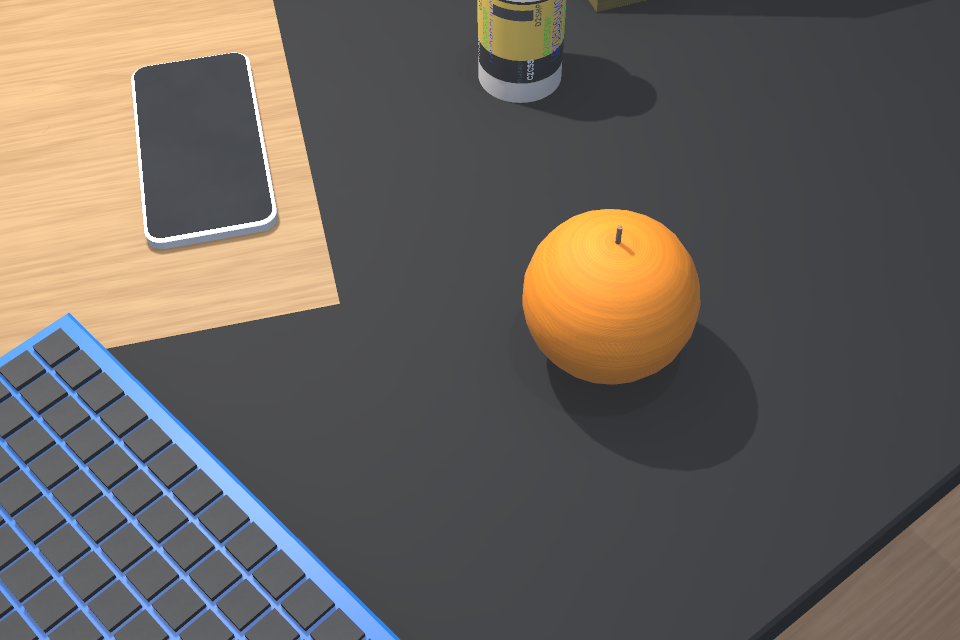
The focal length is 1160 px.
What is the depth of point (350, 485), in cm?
53.6
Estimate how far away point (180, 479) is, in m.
0.522
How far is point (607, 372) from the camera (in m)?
0.532
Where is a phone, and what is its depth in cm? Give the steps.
Pixel: (201, 151)
Endpoints: (138, 160), (263, 138)
Size in the image = √((263 - 138)² + (160 - 138)²) = 127 px
Actual size ≈ 7.1 cm
Distance = focal length · actual size / size in the image = 1160 · 7.1 / 127 = 64.9 cm
